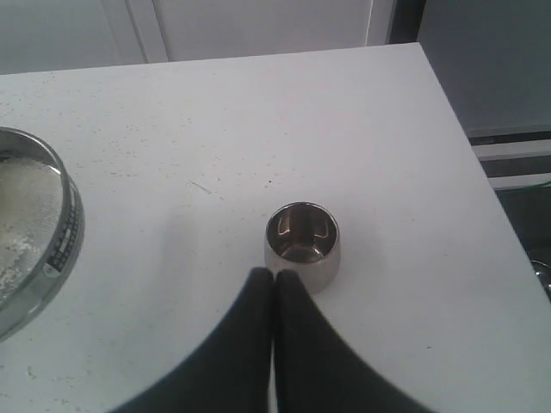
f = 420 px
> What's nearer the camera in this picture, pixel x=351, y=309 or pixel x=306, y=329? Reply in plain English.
Closer: pixel x=306, y=329
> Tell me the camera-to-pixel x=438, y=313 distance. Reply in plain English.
Approximately 40.5 cm.
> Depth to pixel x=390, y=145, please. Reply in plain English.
54.8 cm, roughly.
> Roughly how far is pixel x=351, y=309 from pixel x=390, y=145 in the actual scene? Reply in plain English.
I'd say 23.0 cm.
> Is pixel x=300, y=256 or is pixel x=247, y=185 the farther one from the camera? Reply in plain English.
Pixel x=247, y=185 sits farther back.
